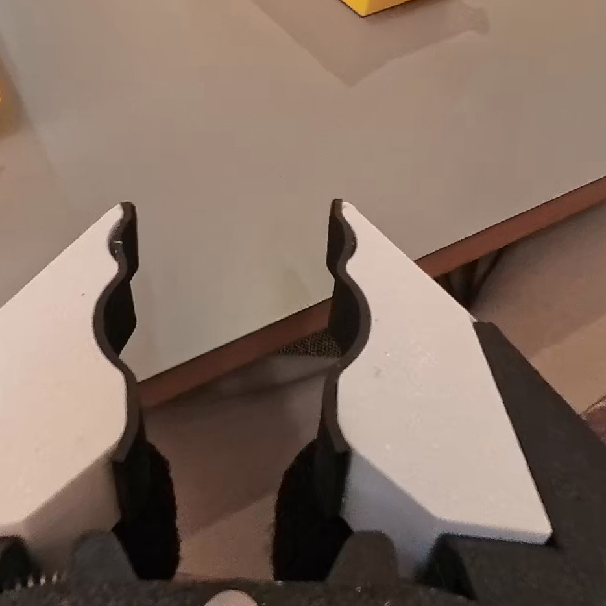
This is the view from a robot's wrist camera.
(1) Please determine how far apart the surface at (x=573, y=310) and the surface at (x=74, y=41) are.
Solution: I get 31.7 centimeters.
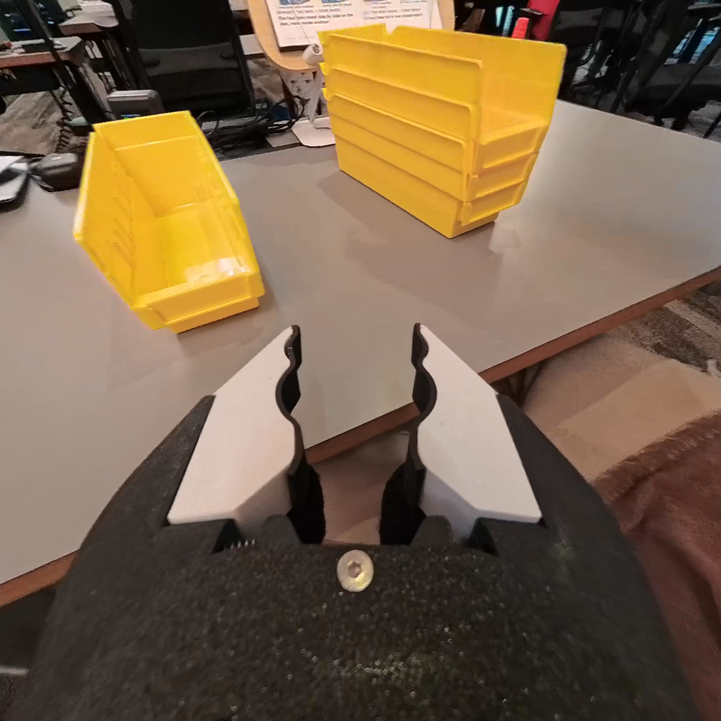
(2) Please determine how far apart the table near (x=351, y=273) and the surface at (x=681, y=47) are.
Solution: I get 450.4 centimeters.
